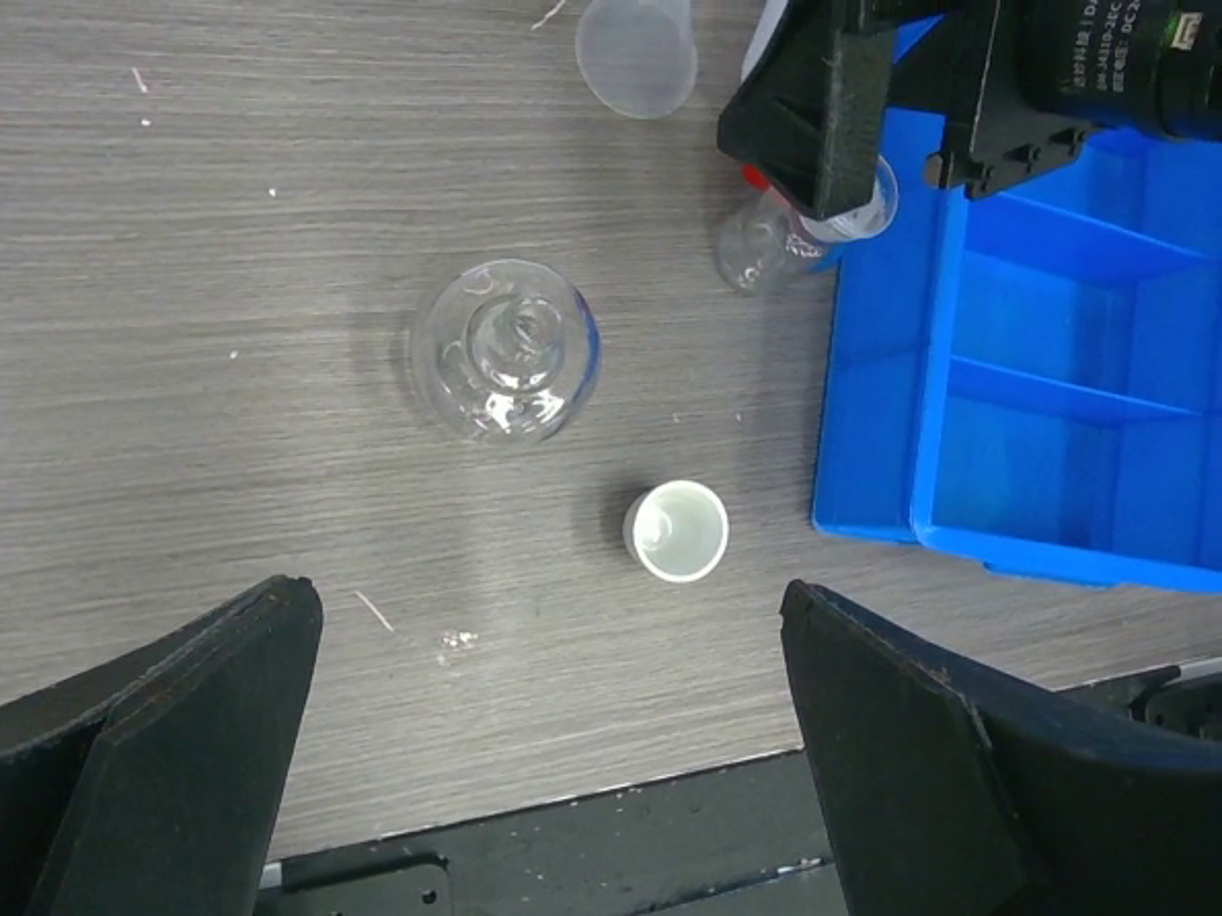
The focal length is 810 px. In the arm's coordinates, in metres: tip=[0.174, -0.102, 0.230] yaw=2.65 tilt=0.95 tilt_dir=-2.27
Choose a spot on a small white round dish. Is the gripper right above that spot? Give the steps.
Small white round dish: pixel (676, 530)
Where the gripper would land: (419, 557)
Offset right in the picture ≈ 0.114 m
Offset up in the picture ≈ 0.012 m
Picture right, in the arm's axes = (cos(yaw), sin(yaw)) = (cos(2.65), sin(2.65)) = (-0.882, 0.472)
Picture up, in the arm's axes = (-sin(yaw), cos(yaw)) = (-0.472, -0.882)
Move = offset right * picture right + offset up * picture up = 0.114 * (-0.882, 0.472) + 0.012 * (-0.472, -0.882) = (-0.106, 0.043) m
Target = tip + move = (0.174, -0.102) + (-0.106, 0.043) = (0.068, -0.059) m
Distance to move = sqrt((-0.106)^2 + 0.043^2) = 0.114 m
Lined up (within 0.02 m)? 0.114 >= 0.02, so no
